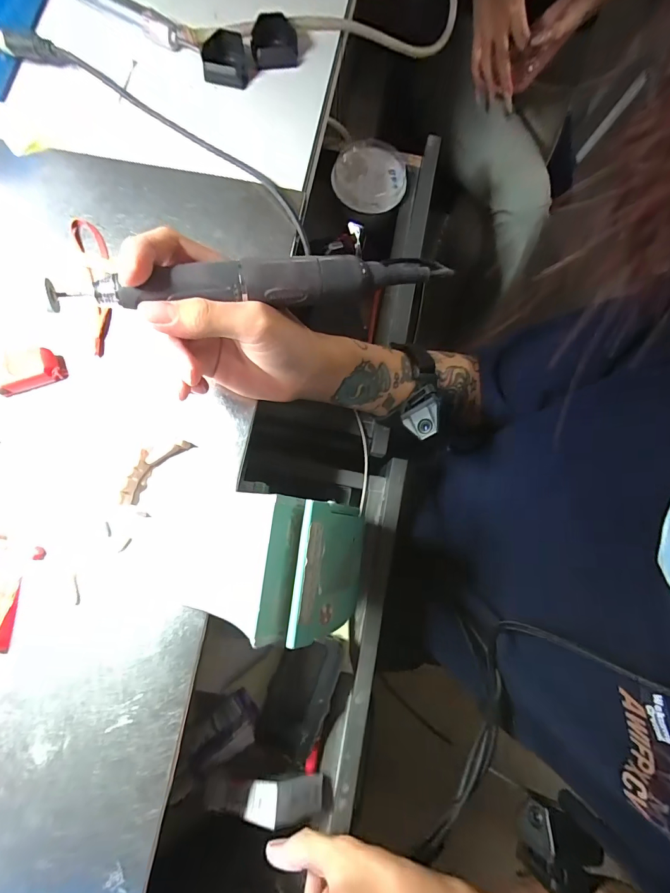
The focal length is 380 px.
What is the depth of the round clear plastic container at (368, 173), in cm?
44.9
